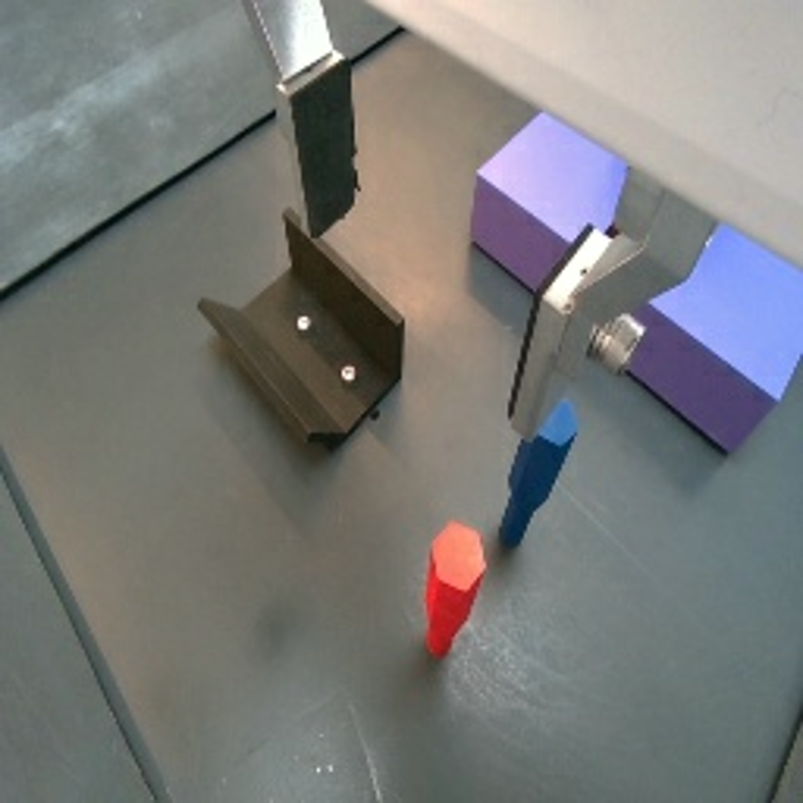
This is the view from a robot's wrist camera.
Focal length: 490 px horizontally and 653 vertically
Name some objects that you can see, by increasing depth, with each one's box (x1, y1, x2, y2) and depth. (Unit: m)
- red hexagonal peg: [427, 521, 486, 659], 0.196 m
- purple block: [630, 226, 803, 452], 0.302 m
- black metal bracket: [198, 210, 405, 445], 0.363 m
- purple block: [471, 113, 624, 289], 0.365 m

